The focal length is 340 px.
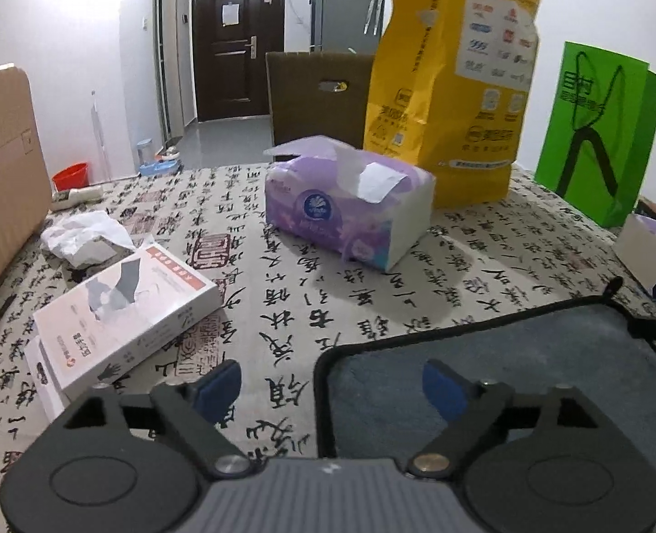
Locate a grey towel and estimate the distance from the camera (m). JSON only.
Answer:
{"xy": [494, 360], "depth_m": 0.186}

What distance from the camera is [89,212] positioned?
0.335m

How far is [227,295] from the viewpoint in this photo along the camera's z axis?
0.247 meters

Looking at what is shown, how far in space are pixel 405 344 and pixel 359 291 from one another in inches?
2.58

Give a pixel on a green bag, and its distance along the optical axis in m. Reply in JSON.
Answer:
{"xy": [599, 132], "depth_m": 0.352}

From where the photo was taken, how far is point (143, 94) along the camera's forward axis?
2.278m

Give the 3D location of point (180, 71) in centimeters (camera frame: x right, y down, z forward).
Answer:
(-170.3, -227.0, 321.8)

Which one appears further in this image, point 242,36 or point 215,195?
point 242,36

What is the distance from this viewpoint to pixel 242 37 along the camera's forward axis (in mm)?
3397

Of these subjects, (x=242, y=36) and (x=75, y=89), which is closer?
(x=75, y=89)

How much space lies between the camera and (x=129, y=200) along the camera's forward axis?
395 millimetres

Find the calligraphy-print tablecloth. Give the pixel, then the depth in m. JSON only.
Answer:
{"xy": [317, 269], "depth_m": 0.277}

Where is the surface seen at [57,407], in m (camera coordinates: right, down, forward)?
(-0.173, 0.087, 0.151)

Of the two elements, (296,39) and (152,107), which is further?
(296,39)

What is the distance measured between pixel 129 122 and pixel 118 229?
238.7 centimetres

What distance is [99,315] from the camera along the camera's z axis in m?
0.192

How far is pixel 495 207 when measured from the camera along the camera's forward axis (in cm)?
39.0

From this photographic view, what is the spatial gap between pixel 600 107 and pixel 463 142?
286 mm

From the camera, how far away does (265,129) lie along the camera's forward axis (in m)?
3.461

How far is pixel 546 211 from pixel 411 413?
1.269 feet

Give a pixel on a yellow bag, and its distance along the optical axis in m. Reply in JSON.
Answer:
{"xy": [453, 91], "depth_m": 0.275}

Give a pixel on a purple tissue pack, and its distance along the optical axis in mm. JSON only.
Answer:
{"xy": [348, 210], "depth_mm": 256}
